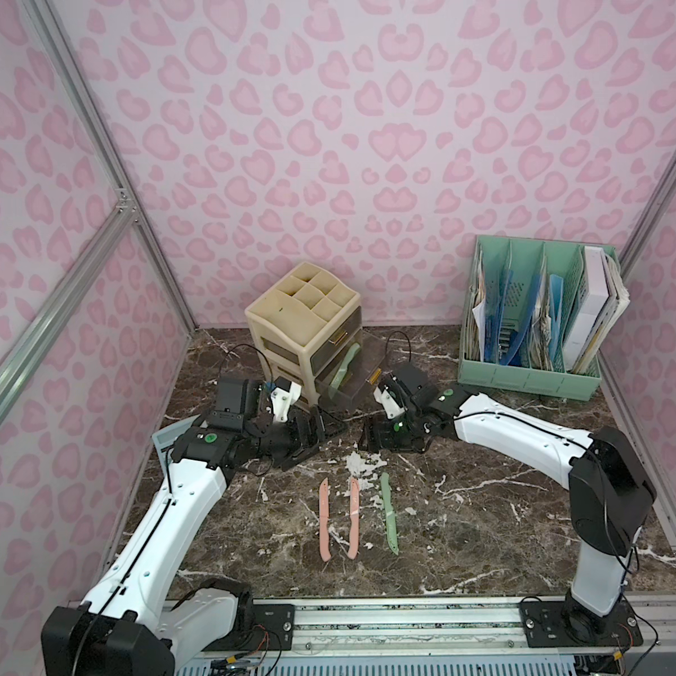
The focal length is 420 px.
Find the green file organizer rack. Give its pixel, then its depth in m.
(536, 311), 0.951 m
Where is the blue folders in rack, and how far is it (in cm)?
(497, 297), 98.6 cm
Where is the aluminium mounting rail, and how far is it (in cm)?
(470, 629), 76.0 cm
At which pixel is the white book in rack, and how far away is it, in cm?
(602, 297), 93.7 cm
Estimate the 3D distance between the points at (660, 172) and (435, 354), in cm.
65.4
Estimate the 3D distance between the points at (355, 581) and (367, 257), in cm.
75.6
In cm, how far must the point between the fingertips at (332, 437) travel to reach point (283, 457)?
10.5
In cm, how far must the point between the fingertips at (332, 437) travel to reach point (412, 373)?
19.3
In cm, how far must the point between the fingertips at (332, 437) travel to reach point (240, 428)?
20.0
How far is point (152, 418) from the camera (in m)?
1.08
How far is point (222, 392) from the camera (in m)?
0.60
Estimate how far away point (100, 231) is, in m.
0.87
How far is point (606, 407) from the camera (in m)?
1.06
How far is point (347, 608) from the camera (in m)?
0.78
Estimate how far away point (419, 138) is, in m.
0.89
